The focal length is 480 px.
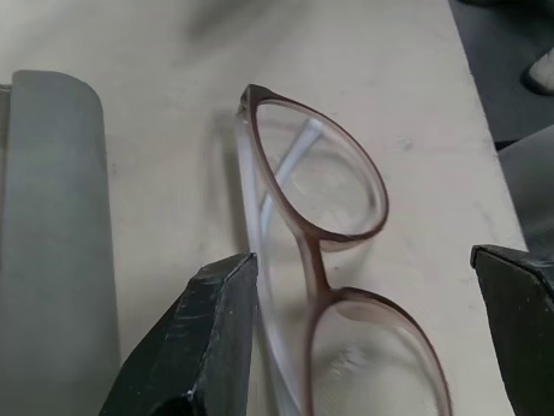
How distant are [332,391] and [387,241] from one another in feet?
0.17

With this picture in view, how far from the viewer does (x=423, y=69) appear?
187 millimetres

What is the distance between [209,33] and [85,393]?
5.44 inches

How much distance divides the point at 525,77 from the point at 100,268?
3.748 feet

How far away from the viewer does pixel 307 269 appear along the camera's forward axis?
14.7 cm

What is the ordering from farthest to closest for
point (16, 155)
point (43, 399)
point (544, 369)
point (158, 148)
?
1. point (158, 148)
2. point (16, 155)
3. point (43, 399)
4. point (544, 369)

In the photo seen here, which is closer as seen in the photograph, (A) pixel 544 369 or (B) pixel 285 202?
(A) pixel 544 369

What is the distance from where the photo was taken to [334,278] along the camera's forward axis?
0.484 ft

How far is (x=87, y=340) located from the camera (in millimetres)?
114

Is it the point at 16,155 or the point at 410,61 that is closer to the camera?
the point at 16,155

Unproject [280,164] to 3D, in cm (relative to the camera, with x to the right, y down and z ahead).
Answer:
(0.2, -1.5, 16.5)

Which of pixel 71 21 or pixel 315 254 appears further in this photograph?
pixel 71 21

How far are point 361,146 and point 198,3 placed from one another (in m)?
0.09

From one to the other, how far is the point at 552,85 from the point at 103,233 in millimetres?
1125

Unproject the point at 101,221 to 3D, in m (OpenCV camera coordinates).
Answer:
(-0.047, 0.004, 0.131)

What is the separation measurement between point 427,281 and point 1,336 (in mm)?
116

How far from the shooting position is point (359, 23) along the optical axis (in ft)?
0.65

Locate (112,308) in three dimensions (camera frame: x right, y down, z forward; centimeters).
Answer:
(-4.1, 2.5, 12.1)

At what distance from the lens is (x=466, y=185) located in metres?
0.16

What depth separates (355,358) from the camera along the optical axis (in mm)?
136

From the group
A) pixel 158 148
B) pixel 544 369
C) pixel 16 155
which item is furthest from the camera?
pixel 158 148

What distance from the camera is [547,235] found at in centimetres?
34.6

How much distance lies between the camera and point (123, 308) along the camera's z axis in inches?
5.58
